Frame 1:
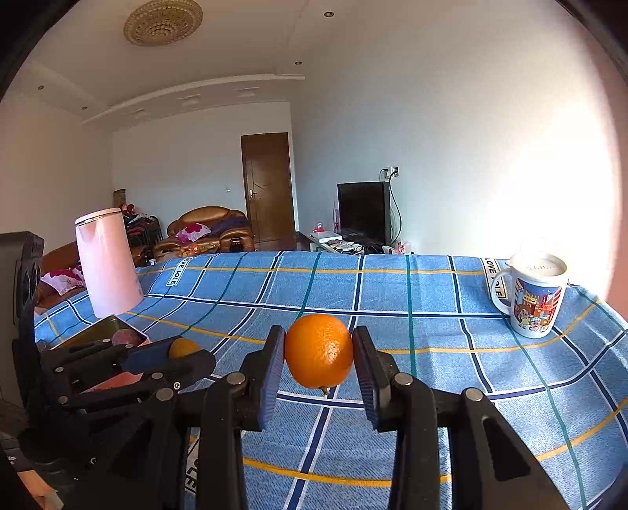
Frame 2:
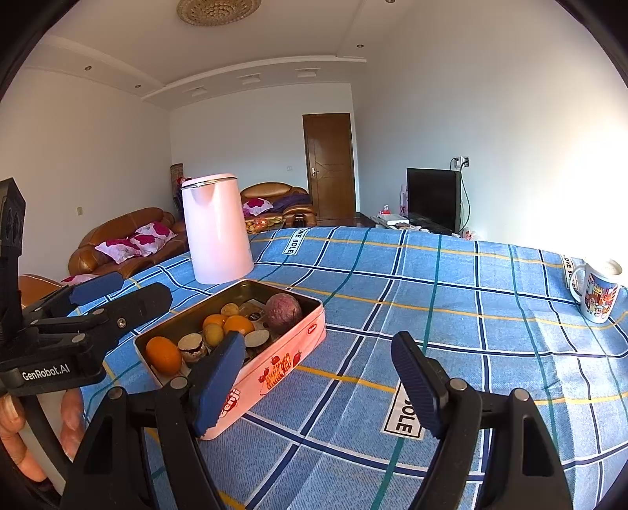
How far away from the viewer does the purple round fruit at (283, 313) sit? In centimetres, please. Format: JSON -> {"result_cm": 28}
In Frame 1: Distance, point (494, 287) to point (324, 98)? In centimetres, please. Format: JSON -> {"result_cm": 298}
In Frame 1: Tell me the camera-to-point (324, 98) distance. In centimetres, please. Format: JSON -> {"result_cm": 239}
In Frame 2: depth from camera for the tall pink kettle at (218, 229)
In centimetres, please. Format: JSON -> {"result_cm": 44}
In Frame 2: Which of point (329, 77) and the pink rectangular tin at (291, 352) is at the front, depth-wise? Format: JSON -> {"result": "pink rectangular tin at (291, 352)"}
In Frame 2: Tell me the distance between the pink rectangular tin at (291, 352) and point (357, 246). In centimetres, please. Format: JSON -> {"result_cm": 30}
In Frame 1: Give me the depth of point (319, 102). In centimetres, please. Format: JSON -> {"result_cm": 258}
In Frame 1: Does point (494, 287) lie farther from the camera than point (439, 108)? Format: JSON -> {"result": false}
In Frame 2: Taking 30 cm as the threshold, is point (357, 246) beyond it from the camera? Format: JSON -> {"result": true}
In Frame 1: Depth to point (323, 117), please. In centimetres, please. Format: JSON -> {"result_cm": 256}
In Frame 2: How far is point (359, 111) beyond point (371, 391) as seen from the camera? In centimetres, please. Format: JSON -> {"result_cm": 328}
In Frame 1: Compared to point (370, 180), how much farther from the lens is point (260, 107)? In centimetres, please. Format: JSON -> {"result_cm": 171}
